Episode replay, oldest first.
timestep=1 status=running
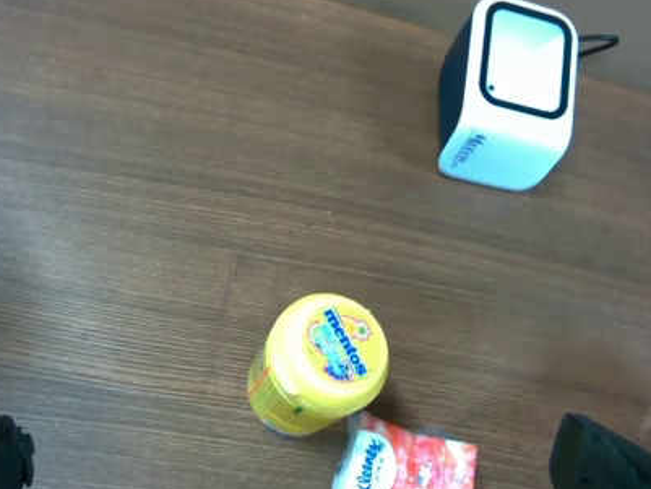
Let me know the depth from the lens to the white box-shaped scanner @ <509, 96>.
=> 38.2 centimetres
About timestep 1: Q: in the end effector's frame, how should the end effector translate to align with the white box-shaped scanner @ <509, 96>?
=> right: 16.0 centimetres, up: 1.0 centimetres
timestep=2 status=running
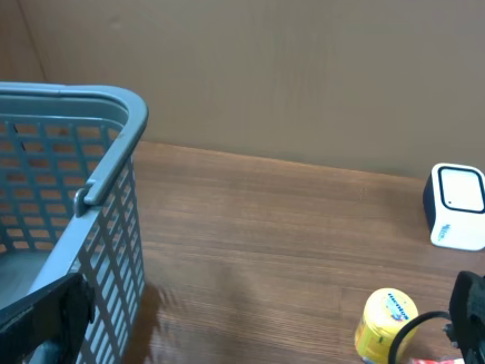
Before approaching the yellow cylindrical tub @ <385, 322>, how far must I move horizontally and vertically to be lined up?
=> right: 12.1 centimetres, down: 24.6 centimetres
